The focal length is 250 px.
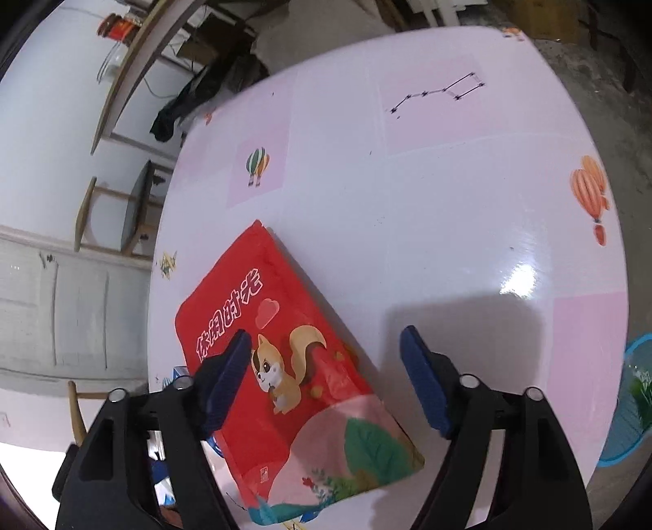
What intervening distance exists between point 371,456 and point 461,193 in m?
0.145

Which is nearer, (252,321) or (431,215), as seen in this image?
(431,215)

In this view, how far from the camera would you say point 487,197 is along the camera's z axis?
0.372 feet

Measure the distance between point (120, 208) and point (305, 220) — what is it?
1.431 m

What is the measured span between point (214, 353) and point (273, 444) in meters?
0.081

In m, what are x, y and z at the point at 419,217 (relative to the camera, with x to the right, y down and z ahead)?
(0.056, -0.030, 0.136)

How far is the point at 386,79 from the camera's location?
0.163m

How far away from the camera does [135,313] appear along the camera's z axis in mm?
1322

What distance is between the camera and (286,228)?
0.196m

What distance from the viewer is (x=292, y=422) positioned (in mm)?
120

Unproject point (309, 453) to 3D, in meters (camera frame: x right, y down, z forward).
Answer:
(-0.007, 0.098, 0.108)

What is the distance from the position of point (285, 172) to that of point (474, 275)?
17.2 centimetres

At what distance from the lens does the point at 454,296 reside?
119mm

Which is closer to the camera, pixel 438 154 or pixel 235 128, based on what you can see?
pixel 438 154

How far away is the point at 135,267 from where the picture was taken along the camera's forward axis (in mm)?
1330

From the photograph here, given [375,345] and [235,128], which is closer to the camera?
[375,345]

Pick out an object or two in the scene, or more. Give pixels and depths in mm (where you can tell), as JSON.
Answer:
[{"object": "bag", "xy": [294, 347], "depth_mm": 134}, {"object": "blue basket", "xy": [636, 400]}]

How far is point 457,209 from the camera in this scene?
12.4 centimetres
